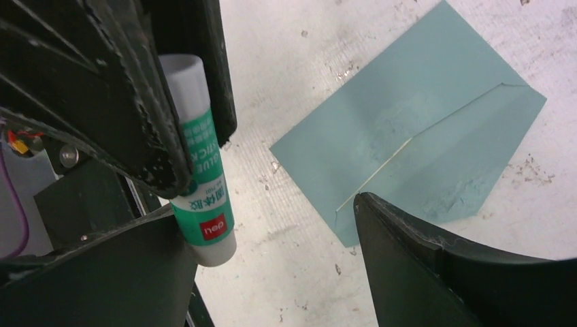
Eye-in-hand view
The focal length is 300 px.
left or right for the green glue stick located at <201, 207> left
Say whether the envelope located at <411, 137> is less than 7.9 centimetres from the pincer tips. no
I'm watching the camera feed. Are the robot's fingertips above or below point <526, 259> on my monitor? above
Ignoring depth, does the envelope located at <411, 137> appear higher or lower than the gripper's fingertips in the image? higher
